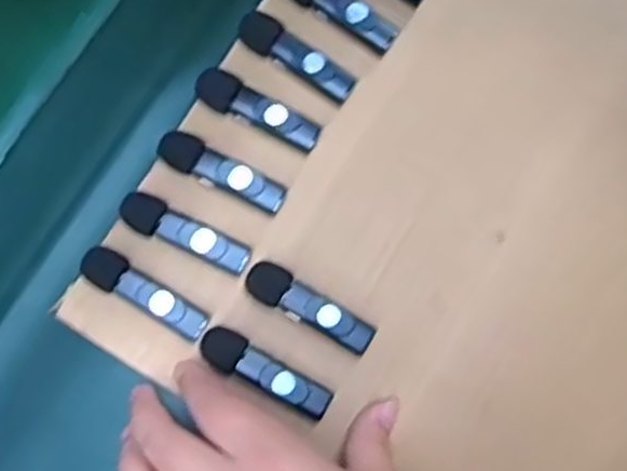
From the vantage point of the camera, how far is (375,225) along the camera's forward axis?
1.276 feet

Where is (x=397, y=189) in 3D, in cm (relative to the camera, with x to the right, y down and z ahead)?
(4.0, -2.2, 39.3)

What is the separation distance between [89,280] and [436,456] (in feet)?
0.591

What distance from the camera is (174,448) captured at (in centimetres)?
32.0

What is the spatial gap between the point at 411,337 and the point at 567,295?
76 millimetres

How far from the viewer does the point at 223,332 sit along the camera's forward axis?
1.191 feet

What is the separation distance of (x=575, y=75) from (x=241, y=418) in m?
0.231

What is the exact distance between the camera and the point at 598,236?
393 millimetres

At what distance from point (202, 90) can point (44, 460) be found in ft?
0.633

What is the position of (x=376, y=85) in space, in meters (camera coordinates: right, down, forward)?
(0.030, -0.072, 0.394)

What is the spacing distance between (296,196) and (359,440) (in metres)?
0.119

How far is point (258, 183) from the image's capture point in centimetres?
37.9

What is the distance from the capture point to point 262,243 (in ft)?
1.236

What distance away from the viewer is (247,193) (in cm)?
37.7

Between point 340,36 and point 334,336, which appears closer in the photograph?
point 334,336

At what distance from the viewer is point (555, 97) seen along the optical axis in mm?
401

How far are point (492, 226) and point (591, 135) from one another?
0.065 meters

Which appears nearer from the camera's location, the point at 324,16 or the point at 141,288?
the point at 141,288

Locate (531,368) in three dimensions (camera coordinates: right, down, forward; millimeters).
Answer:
(101, 62, 378)

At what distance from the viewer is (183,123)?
0.385 m
